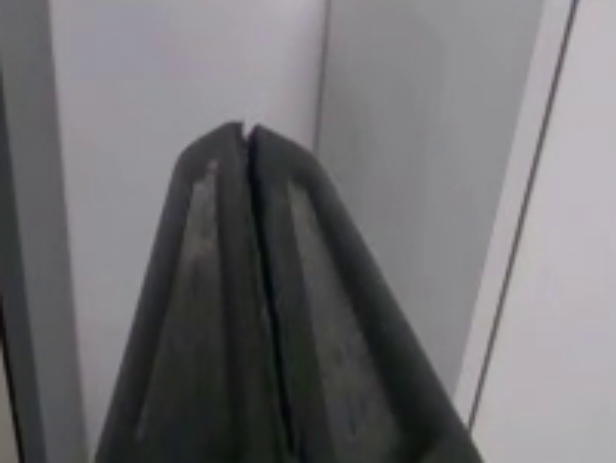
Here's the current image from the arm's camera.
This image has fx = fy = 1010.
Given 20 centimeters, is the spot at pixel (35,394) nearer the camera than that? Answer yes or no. no
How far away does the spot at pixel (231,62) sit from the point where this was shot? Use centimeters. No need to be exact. 60 centimeters
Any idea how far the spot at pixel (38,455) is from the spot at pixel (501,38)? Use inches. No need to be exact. 10 inches
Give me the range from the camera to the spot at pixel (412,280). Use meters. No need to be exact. 0.46 meters
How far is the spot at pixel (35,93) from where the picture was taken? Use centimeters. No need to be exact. 42 centimeters
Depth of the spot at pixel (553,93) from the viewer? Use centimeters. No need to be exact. 33 centimeters
